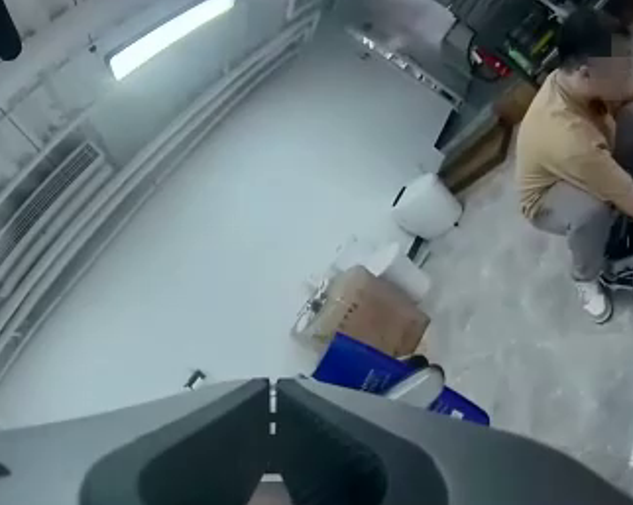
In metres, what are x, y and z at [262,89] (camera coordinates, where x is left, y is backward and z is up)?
(0.597, -3.144, 1.906)

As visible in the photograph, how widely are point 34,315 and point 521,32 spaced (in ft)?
16.50

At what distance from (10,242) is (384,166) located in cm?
355.7

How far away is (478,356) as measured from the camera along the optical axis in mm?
1405

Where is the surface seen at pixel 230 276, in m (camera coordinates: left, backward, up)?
(0.759, -2.587, -0.218)

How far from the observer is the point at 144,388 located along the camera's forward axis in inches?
86.03

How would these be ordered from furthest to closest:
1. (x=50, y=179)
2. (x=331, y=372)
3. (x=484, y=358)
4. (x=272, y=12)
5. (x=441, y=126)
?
(x=441, y=126)
(x=272, y=12)
(x=50, y=179)
(x=484, y=358)
(x=331, y=372)

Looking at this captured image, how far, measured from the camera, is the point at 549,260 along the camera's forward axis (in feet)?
4.33

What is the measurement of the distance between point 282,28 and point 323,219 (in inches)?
93.58

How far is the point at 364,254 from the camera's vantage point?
2.70m

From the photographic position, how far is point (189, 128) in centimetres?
246.2

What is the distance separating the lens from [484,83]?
3.21 metres

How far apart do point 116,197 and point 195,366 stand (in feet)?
5.27

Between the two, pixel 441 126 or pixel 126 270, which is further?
pixel 441 126

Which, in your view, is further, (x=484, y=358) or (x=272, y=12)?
(x=272, y=12)

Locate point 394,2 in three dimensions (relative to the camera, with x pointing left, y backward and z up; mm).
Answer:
(-1522, -4310, 4382)

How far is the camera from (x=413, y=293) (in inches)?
91.89

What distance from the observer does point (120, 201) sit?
2.22 metres

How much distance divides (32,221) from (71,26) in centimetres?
137.5

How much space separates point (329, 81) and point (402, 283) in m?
2.66

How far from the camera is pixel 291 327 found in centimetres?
262.0

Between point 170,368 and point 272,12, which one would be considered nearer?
point 170,368

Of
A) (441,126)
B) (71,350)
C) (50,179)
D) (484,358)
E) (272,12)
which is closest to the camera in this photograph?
(484,358)
